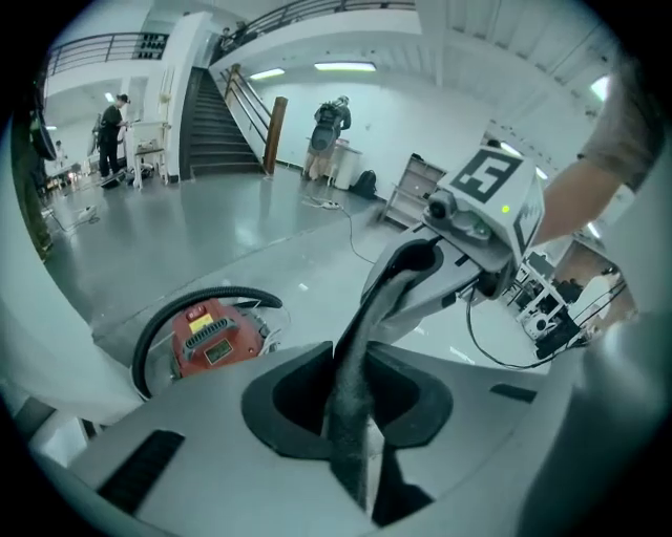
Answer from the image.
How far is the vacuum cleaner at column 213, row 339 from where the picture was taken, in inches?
11.1 in.
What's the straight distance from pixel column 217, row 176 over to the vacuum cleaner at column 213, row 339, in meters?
Approximately 2.293 m.
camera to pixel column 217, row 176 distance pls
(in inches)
I'd say 62.9 in.
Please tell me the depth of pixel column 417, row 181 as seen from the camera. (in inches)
94.0 in.
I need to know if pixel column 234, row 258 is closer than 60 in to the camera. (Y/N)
Y
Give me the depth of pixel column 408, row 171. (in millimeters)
It's about 2364 mm away.
